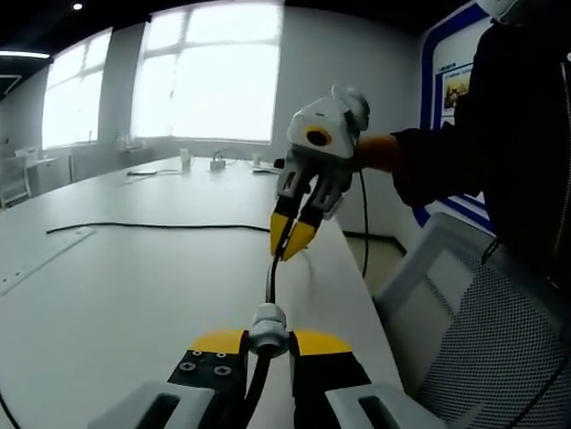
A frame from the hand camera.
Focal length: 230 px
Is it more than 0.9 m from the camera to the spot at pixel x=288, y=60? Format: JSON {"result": true}
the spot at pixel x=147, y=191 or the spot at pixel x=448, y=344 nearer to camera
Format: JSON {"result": "spot at pixel x=448, y=344"}
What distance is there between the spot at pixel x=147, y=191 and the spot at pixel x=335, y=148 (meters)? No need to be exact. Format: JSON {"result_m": 0.76}
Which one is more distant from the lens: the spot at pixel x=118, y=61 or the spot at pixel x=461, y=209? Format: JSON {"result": "spot at pixel x=118, y=61"}
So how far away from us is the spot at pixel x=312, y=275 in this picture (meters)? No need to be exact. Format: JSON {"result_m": 0.38}
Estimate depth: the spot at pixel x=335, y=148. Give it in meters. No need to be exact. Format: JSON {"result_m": 0.25}
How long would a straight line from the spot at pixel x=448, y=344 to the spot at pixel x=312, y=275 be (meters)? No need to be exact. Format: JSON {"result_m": 0.25}
